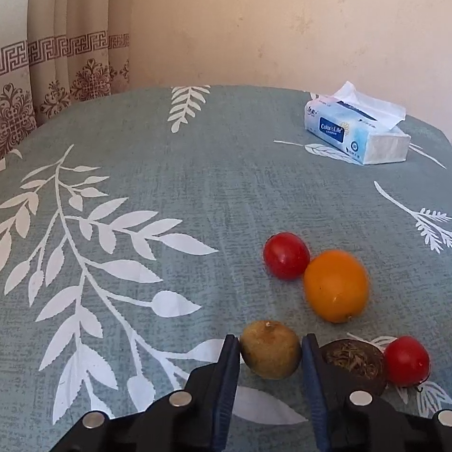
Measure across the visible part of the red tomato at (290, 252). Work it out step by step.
Physical span ≈ 2.7 cm
Edge pixels: (267, 267), (305, 244)
Span in pixels = √((305 - 267)² + (267 - 244)²) = 44 px
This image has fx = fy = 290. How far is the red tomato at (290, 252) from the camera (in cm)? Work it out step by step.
Depth = focal length · physical span / span in pixels = 290 · 2.7 / 44 = 17.8 cm
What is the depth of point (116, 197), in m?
0.221
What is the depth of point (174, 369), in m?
0.133
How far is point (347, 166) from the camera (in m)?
0.306
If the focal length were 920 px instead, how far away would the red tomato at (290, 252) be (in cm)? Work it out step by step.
Depth = focal length · physical span / span in pixels = 920 · 2.7 / 44 = 56.5 cm
